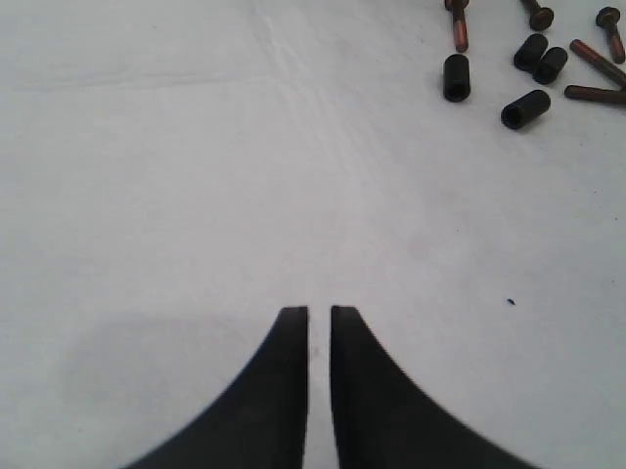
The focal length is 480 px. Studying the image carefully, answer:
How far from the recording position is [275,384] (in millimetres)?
81

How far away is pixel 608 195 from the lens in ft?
0.783

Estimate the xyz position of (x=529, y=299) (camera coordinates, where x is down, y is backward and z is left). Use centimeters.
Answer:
(3.5, -19.9, -8.9)

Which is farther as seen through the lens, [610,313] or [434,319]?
[610,313]

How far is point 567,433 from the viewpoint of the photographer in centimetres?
21.6

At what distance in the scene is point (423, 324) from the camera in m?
0.176

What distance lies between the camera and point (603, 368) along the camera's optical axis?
0.235m

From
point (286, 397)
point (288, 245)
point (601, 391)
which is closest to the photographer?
point (286, 397)

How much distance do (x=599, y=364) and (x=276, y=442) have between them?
22.4 cm

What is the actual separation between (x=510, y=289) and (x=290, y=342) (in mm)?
127

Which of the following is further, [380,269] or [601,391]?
[601,391]

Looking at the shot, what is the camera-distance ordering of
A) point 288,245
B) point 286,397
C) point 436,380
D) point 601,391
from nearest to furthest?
1. point 286,397
2. point 436,380
3. point 288,245
4. point 601,391

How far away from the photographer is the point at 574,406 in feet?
0.720

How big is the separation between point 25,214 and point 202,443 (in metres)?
0.155

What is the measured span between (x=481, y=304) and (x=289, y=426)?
0.133 m

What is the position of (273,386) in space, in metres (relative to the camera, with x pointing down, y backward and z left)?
(0.029, -0.080, 0.007)

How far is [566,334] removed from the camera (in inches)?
8.49

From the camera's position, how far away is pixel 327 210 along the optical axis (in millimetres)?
200

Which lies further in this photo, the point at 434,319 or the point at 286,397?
the point at 434,319

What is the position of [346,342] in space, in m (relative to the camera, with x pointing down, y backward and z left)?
(0.026, -0.096, -0.007)

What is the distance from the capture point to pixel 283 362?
8.8 centimetres

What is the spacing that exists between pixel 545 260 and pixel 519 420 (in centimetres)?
6.6

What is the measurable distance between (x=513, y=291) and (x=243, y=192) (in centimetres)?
11.6
